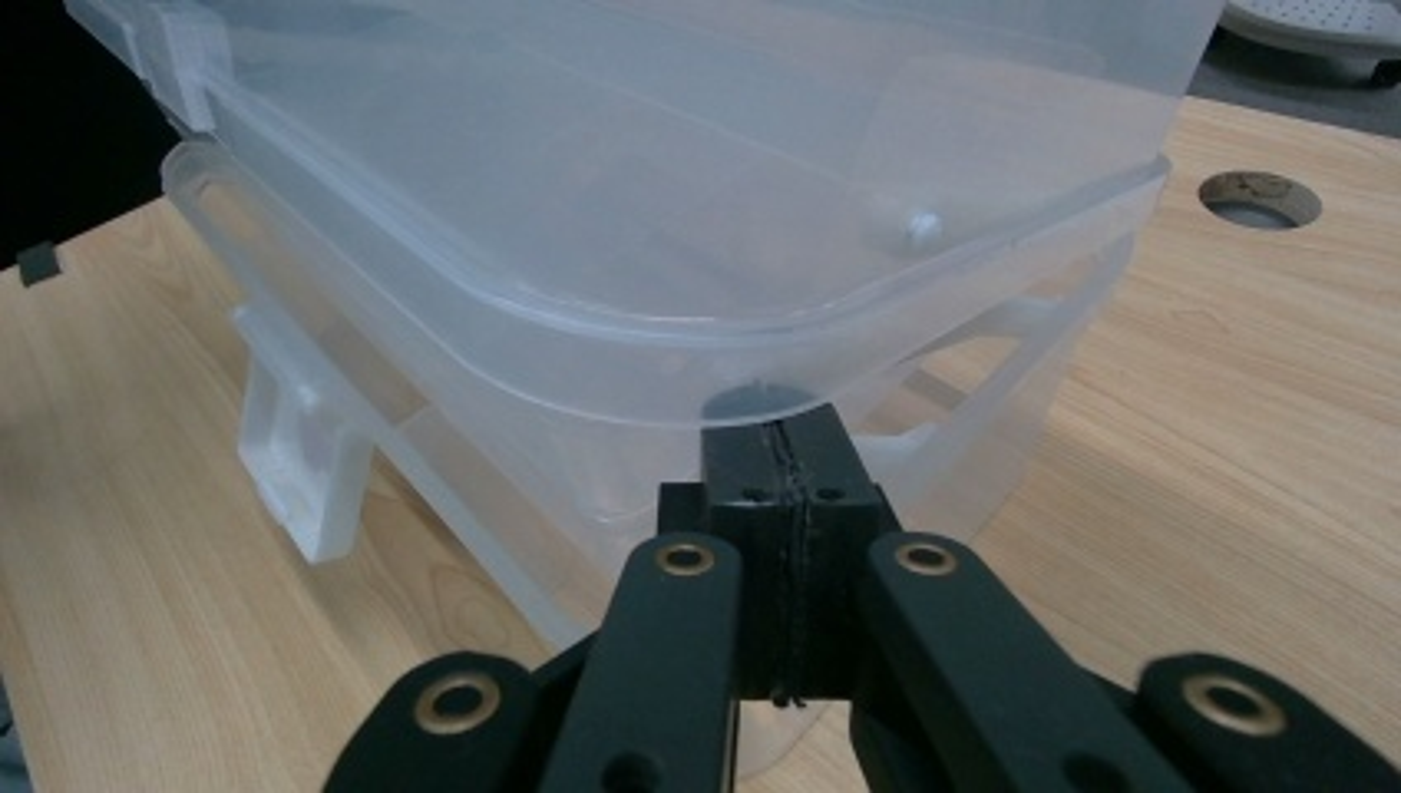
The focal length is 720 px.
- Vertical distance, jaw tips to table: 13.4 centimeters
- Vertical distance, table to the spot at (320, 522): 6.5 centimeters
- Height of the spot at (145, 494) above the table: 0.0 centimeters
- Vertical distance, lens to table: 22.1 centimeters
